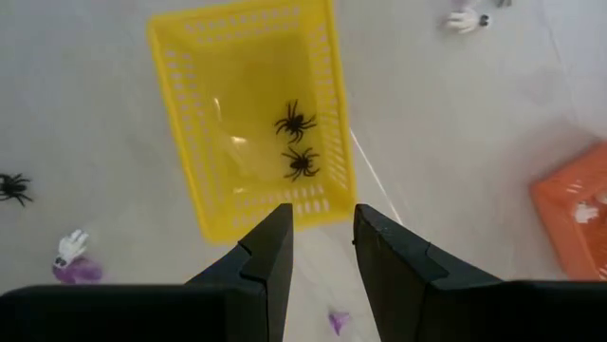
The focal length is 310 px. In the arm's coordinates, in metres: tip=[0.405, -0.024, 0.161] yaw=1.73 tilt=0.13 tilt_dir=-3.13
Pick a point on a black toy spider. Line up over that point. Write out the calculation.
Black toy spider: at (294, 123)
Spot straight below the gripper: (310, 149)
Error right in the image: about -0.014 m
Error up in the image: about 0.022 m
Image right, in the arm's axes = (cos(yaw), sin(yaw)) = (cos(1.73), sin(1.73)) = (-0.159, 0.987)
Image up, in the arm's axes = (-sin(yaw), cos(yaw)) = (-0.987, -0.159)
Move = error right * image right + error up * image up = -0.014 * (-0.159, 0.987) + 0.022 * (-0.987, -0.159) = (-0.019, -0.017) m
New position = tip + move = (0.405, -0.024) + (-0.019, -0.017) = (0.386, -0.041) m
Length of the move = sqrt((-0.019)^2 + (-0.017)^2) = 0.025 m
Lined up already (within 0.02 m)? 0.025 >= 0.02, so no
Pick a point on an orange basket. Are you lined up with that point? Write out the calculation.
Orange basket: at (572, 188)
Spot straight below the gripper: (310, 149)
Error right in the image: about 0.227 m
Error up in the image: about -0.033 m
Image right, in the arm's axes = (cos(yaw), sin(yaw)) = (cos(1.73), sin(1.73)) = (-0.159, 0.987)
Image up, in the arm's axes = (-sin(yaw), cos(yaw)) = (-0.987, -0.159)
Move = error right * image right + error up * image up = 0.227 * (-0.159, 0.987) + (-0.033) * (-0.987, -0.159) = (-0.004, 0.229) m
New position = tip + move = (0.405, -0.024) + (-0.004, 0.229) = (0.401, 0.205) m
Length of the move = sqrt((-0.004)^2 + 0.229^2) = 0.229 m
Lined up (within 0.02 m)? 0.229 >= 0.02, so no
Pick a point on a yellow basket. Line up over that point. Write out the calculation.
Yellow basket: at (248, 53)
Spot straight below the gripper: (310, 149)
Error right in the image: about -0.049 m
Error up in the image: about 0.077 m
Image right, in the arm's axes = (cos(yaw), sin(yaw)) = (cos(1.73), sin(1.73)) = (-0.159, 0.987)
Image up, in the arm's axes = (-sin(yaw), cos(yaw)) = (-0.987, -0.159)
Move = error right * image right + error up * image up = -0.049 * (-0.159, 0.987) + 0.077 * (-0.987, -0.159) = (-0.068, -0.061) m
New position = tip + move = (0.405, -0.024) + (-0.068, -0.061) = (0.337, -0.085) m
Length of the move = sqrt((-0.068)^2 + (-0.061)^2) = 0.091 m
Lined up already (within 0.02 m)? 0.091 >= 0.02, so no
